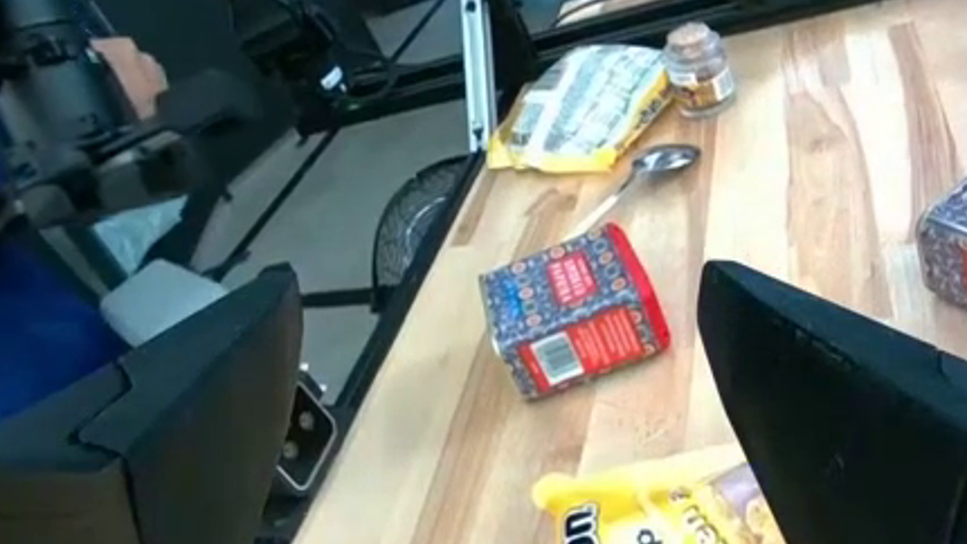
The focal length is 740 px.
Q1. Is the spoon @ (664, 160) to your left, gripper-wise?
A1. no

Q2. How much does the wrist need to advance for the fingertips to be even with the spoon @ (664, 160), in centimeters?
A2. 36.3

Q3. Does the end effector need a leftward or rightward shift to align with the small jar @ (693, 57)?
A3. right

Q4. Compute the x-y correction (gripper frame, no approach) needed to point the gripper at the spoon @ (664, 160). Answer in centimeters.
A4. right: 13.4; down: 10.3

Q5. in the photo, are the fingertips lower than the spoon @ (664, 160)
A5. yes

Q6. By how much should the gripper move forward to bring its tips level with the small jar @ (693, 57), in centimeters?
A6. 41.3

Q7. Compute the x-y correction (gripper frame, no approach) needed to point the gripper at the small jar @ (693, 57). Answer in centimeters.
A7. right: 16.2; down: 4.4

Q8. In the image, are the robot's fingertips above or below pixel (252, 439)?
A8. above

